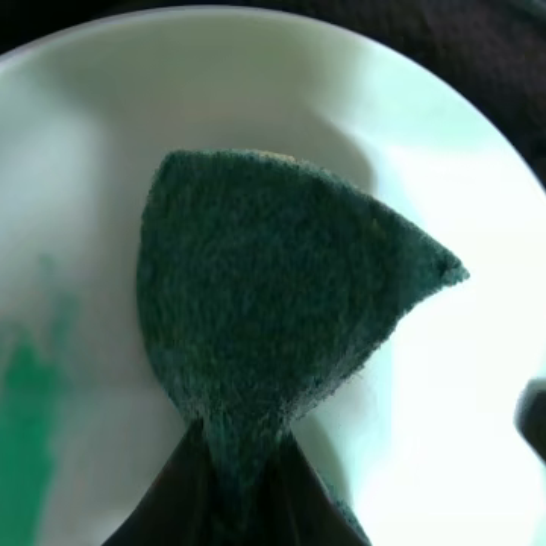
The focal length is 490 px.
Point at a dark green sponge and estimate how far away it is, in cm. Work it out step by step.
Location: (279, 304)
Endpoints: (140, 232), (328, 395)
Apparent size = √((328 - 140)² + (395 - 232)²) = 249 px
True size ≈ 4.7 cm
Depth = focal length · true size / apparent size = 490 · 4.7 / 249 = 9.2 cm
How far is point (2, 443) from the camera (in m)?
0.102
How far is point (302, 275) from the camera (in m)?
0.085
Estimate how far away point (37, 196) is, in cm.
10.2
